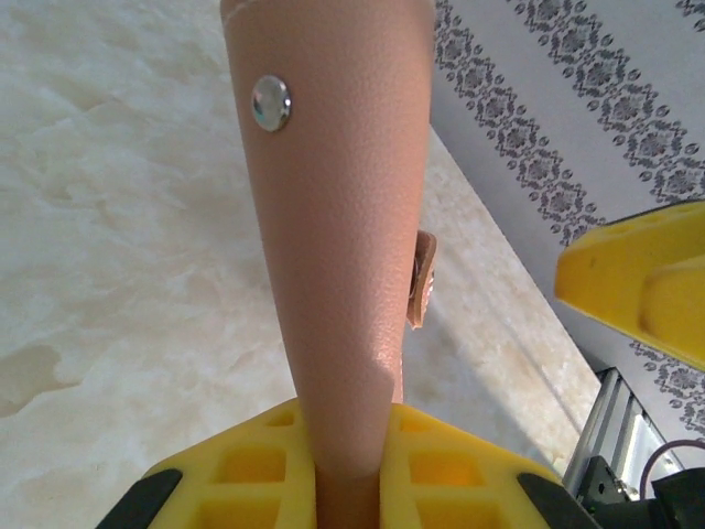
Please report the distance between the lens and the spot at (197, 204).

About 31.0 cm

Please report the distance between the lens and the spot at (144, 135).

About 31.0 cm

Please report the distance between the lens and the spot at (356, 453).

About 6.3 cm

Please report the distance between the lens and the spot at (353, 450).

About 6.2 cm

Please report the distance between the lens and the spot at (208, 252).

About 29.5 cm

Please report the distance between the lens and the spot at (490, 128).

About 68.6 cm

